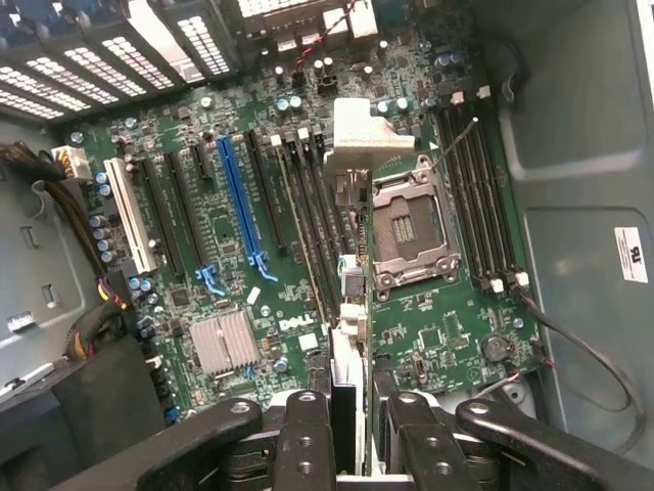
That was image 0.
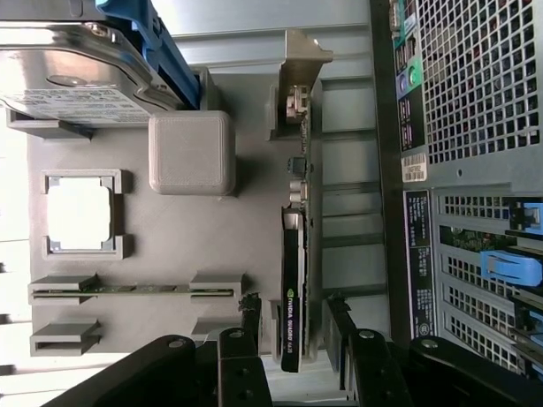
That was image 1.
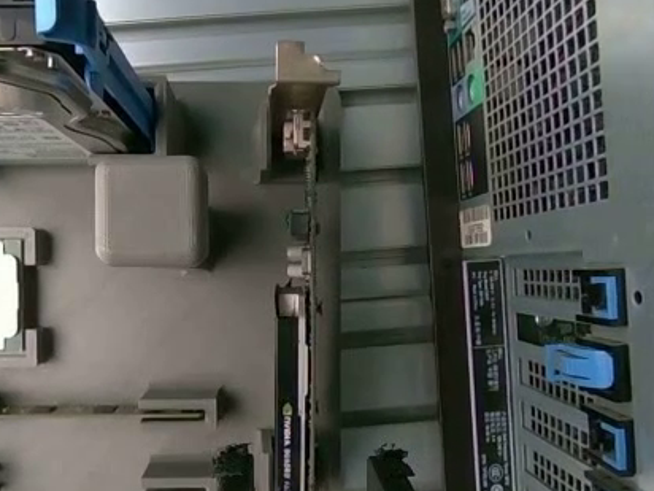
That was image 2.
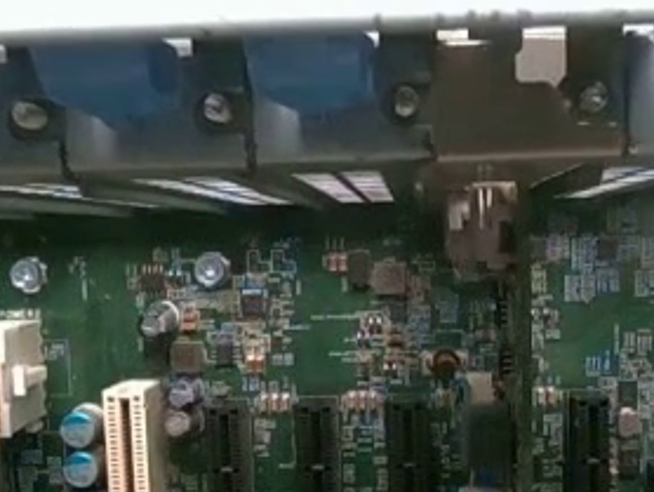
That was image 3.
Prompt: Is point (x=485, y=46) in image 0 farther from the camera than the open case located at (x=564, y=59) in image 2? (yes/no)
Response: Yes.

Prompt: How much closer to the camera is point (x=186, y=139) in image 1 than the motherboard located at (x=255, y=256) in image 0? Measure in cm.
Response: 18.4 centimeters.

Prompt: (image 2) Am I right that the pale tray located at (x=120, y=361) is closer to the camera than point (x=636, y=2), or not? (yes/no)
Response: No.

